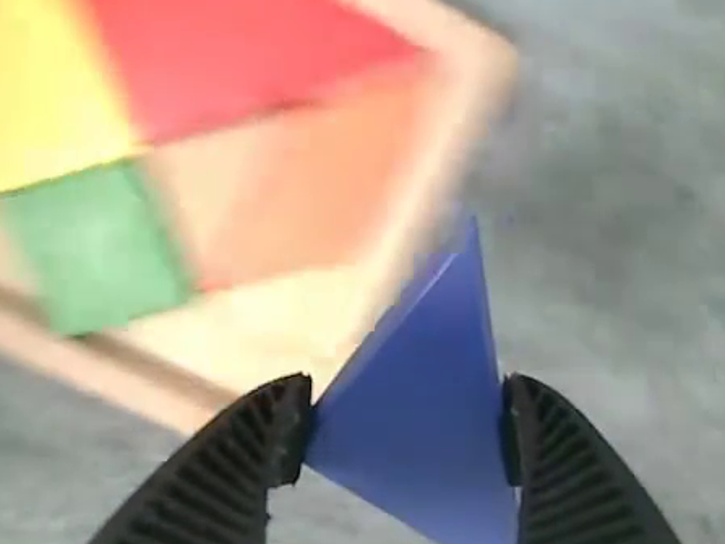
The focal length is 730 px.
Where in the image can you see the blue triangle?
(428,375)

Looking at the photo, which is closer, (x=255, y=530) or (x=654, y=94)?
(x=255, y=530)

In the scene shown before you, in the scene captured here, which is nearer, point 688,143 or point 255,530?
point 255,530

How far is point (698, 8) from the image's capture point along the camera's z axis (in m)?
0.161

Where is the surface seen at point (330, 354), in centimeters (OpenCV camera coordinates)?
(-0.8, 2.1, 18.3)

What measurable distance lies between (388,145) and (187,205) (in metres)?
0.050

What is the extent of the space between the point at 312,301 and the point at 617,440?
0.091 metres

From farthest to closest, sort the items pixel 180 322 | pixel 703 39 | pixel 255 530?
pixel 180 322
pixel 703 39
pixel 255 530

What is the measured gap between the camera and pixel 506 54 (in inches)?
6.55

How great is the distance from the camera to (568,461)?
4.07 inches

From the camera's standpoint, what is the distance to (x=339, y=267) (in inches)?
6.98

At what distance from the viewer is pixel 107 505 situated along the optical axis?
207 millimetres

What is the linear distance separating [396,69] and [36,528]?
0.159 m

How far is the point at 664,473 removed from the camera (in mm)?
195

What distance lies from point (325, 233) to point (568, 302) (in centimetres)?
6.4

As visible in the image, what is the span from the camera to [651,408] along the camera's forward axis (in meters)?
0.190

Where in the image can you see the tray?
[467,109]

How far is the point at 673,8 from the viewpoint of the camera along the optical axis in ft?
0.528

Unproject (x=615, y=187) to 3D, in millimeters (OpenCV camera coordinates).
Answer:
(61, -21, 173)
